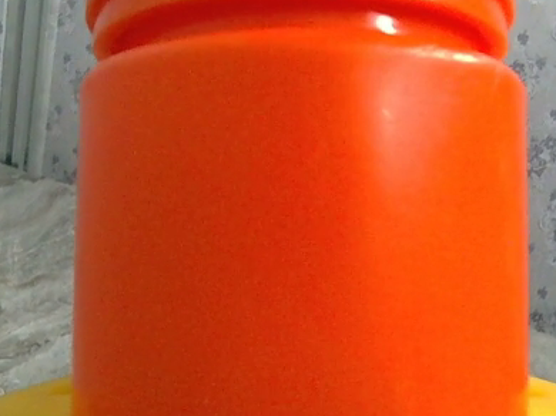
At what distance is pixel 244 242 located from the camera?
0.053 m

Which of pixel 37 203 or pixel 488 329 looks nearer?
pixel 488 329

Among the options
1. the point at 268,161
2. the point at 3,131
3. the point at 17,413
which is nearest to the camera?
the point at 268,161

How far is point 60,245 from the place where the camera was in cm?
50.7

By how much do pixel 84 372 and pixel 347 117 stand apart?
40 millimetres

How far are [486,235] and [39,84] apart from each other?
0.699 meters

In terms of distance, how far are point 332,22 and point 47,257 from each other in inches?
18.83

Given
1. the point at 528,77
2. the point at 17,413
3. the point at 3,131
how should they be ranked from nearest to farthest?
1. the point at 17,413
2. the point at 528,77
3. the point at 3,131

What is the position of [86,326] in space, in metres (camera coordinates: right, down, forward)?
(-0.021, 0.013, 0.063)

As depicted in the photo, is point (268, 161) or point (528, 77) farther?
point (528, 77)

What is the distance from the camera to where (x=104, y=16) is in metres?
0.065

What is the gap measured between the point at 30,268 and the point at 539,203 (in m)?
0.509

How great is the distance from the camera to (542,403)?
76mm

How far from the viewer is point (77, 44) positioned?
2.147ft

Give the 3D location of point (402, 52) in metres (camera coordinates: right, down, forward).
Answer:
(0.012, -0.015, 0.053)

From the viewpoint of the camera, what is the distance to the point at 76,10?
642mm

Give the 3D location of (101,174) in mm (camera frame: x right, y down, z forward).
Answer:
(-19, -4, 60)

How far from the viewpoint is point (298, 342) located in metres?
0.052

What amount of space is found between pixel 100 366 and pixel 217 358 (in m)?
0.015

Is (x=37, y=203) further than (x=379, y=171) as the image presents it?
Yes

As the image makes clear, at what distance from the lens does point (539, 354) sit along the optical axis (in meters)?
0.530

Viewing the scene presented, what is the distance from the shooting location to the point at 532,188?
0.598 metres

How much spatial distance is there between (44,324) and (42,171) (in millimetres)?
364
